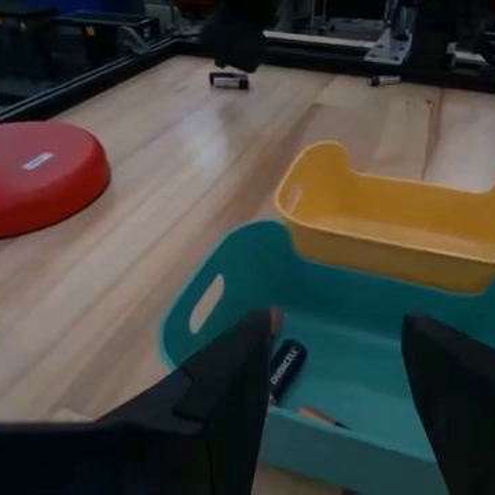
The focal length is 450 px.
The yellow tray at (411,231) and the teal tray at (344,304) differ in distance from the gripper's fingertips, and the farther object is the yellow tray.
Looking at the red lamp, you'd find the gripper off to the right in this shot.
For the teal tray at (344,304) versus the red lamp in the camera frame, the vertical direction is down.
